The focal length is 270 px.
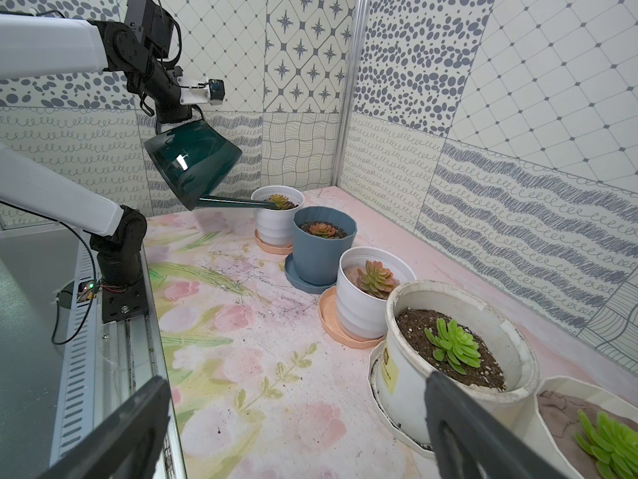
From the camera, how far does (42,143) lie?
1.807 ft

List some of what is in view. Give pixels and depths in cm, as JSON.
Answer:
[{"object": "yellow label", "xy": [388, 369], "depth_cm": 37.4}]

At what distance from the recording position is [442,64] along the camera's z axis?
714mm

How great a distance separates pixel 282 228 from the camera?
2.048 ft

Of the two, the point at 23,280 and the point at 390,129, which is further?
the point at 390,129

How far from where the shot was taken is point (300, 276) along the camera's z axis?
23.11 inches

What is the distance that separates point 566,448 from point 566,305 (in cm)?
42.9

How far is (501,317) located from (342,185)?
0.805 meters

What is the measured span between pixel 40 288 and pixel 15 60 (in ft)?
1.285

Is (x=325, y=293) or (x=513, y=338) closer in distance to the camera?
(x=513, y=338)

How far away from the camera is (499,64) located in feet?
2.038

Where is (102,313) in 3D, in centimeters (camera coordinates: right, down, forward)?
(-37.7, 12.0, 43.2)

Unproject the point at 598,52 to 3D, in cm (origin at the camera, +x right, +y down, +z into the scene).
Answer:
(48.3, -30.3, 50.9)

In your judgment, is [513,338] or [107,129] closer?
[513,338]

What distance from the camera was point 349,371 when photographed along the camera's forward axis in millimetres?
441

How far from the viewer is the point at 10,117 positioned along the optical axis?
1.651ft

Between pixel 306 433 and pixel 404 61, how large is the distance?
0.878m

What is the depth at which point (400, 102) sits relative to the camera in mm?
827
